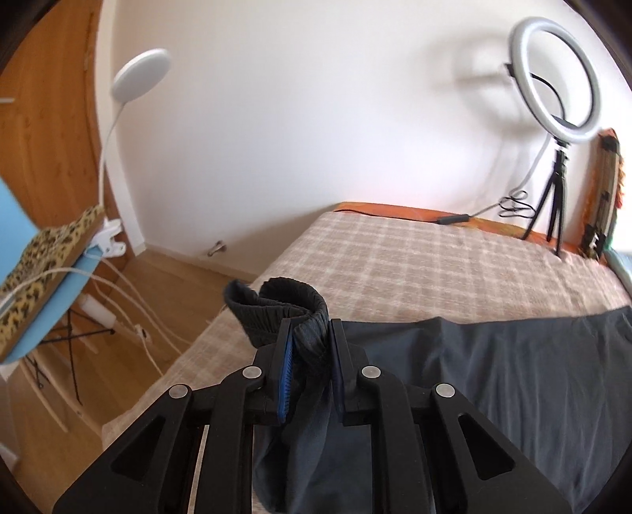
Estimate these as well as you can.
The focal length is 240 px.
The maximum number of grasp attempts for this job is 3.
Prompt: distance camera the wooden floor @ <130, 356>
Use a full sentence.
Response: The range from the camera to the wooden floor @ <130, 356> is 23.8 inches.

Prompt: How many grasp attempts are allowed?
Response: Up to 3 grasp attempts are allowed.

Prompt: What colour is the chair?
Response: The chair is light blue.

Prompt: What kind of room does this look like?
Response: It looks like a bedroom.

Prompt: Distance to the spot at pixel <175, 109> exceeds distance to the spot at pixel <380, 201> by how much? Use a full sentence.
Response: From the viewpoint, the spot at pixel <175, 109> is farther than the spot at pixel <380, 201> by approximately 3.4 inches.

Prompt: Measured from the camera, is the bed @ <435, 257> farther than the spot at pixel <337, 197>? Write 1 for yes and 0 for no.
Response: 0

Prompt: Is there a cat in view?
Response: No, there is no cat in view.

